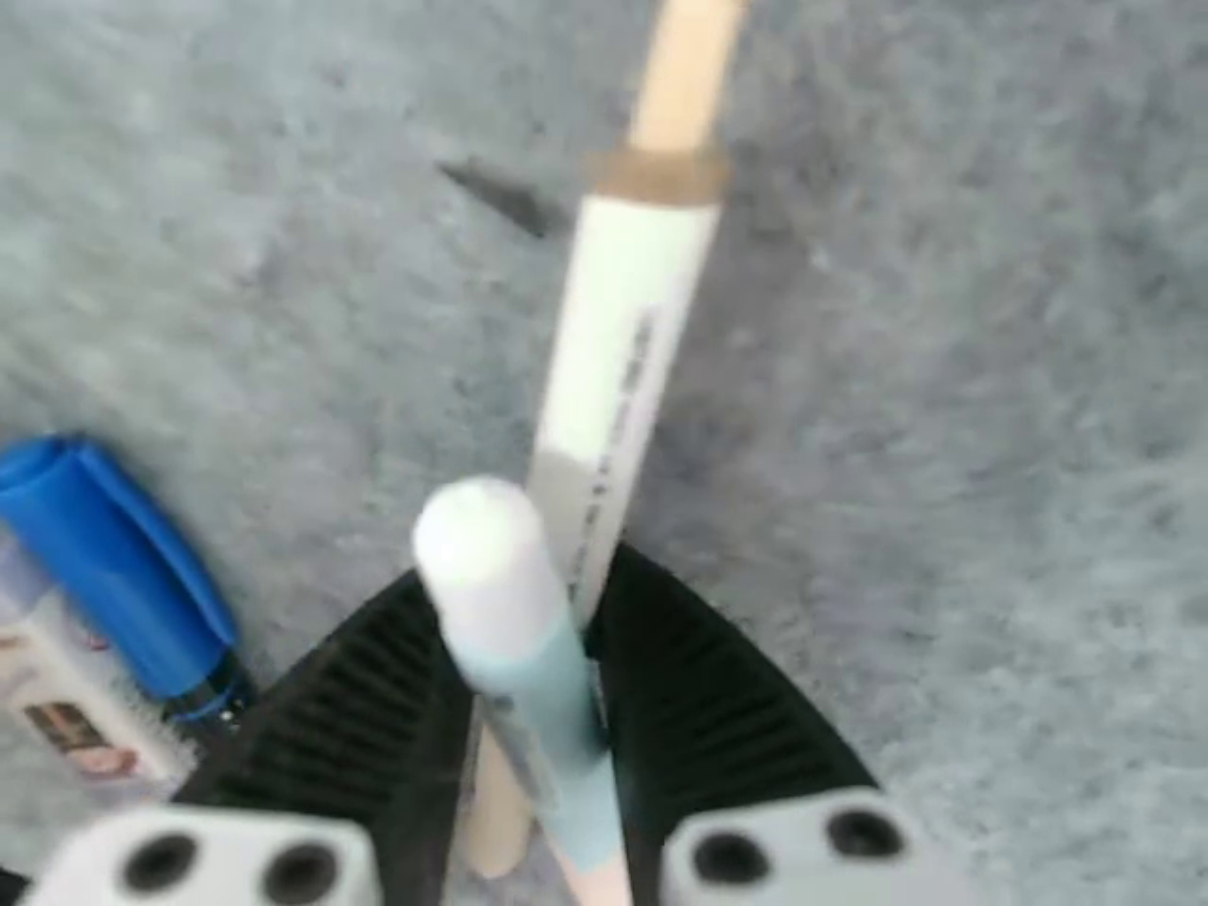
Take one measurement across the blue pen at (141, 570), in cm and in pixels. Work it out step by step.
Real size ≈ 1.7 cm
Opposite edges: (87, 615), (182, 538)
Size in pixels = √((182 − 87)² + (615 − 538)²) = 122 px
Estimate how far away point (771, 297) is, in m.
0.088
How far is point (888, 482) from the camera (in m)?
0.101
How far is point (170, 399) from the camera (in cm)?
10.0
